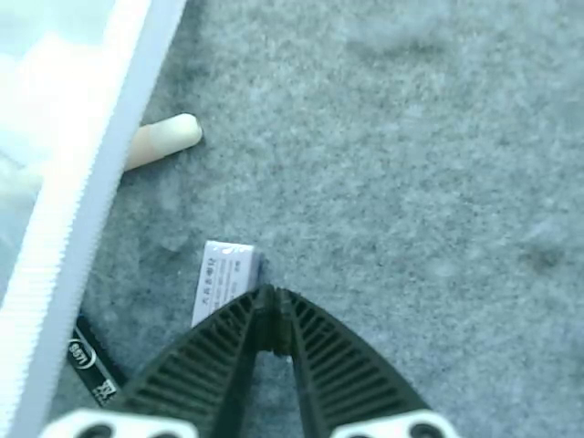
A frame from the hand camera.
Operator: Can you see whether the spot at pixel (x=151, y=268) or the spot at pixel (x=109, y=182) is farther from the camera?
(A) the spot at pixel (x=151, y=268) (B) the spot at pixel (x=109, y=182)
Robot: (A) the spot at pixel (x=151, y=268)
